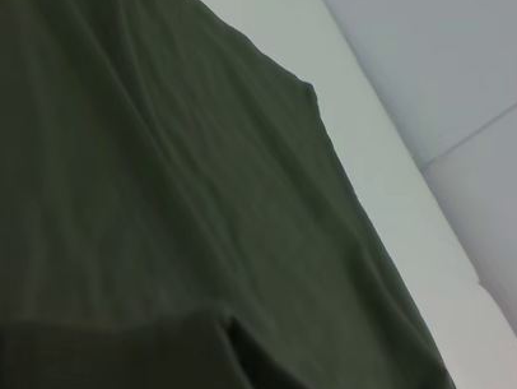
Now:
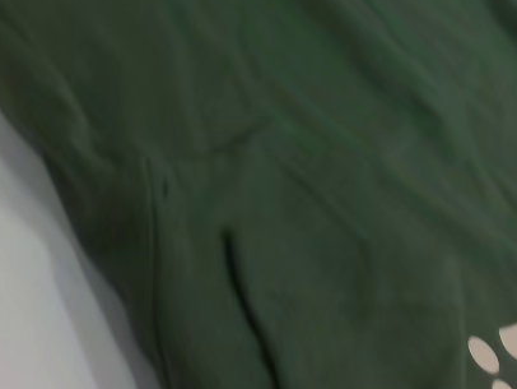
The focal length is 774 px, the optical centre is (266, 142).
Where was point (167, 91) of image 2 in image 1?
[17, 297]
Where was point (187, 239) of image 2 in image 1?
out of view
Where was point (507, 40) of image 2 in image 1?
[356, 303]
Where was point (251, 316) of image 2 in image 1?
out of view
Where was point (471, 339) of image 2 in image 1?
out of view
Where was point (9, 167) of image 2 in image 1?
out of view
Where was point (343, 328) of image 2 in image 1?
out of view
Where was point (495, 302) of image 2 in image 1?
out of view
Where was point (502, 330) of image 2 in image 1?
out of view
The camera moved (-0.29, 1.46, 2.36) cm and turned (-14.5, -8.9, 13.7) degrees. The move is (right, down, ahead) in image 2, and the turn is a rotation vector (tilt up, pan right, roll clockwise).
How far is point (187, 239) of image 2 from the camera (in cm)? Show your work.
In image 1: out of view, so can't triangulate
Depth ≈ 21.1 cm
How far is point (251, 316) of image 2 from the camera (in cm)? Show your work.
In image 1: out of view, so can't triangulate
Depth ≈ 21.0 cm
